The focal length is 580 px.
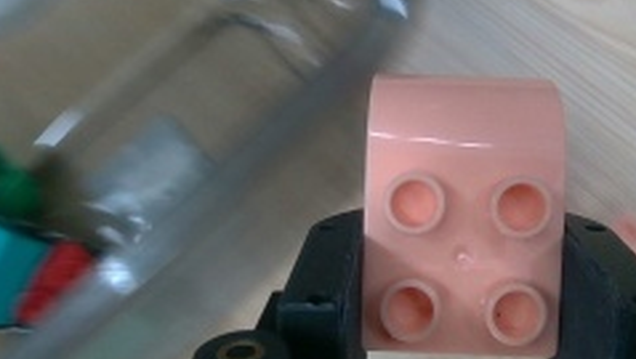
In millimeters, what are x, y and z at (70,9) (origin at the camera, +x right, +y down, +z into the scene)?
(-125, -87, 327)

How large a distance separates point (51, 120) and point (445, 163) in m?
0.262

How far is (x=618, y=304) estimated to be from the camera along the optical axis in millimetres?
70

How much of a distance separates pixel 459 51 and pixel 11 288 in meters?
0.206

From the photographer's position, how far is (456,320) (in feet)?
0.327

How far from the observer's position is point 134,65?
0.307 meters

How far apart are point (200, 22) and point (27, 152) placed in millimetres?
107

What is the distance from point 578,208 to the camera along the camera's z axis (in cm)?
23.5

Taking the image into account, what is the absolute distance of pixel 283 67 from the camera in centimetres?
28.7

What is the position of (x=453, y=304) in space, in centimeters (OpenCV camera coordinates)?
(2.4, 2.2, 10.0)

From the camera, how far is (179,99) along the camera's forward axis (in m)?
0.295

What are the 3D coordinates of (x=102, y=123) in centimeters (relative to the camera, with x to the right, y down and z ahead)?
(-10.3, -2.6, 30.2)

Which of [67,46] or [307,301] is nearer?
[307,301]

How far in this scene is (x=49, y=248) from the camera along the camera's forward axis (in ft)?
0.776

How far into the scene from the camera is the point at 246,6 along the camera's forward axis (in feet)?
0.988

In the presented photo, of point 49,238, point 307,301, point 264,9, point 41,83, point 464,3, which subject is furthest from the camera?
point 41,83

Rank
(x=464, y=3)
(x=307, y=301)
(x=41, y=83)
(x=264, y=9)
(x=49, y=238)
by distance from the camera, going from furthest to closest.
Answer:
(x=41, y=83)
(x=264, y=9)
(x=464, y=3)
(x=49, y=238)
(x=307, y=301)

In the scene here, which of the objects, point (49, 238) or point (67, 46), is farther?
point (67, 46)

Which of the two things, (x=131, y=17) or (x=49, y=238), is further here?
(x=131, y=17)

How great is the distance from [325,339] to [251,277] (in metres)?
0.192

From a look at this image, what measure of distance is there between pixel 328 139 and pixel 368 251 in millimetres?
171

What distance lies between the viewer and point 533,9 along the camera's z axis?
0.866 ft

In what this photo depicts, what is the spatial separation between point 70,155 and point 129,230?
5.1cm
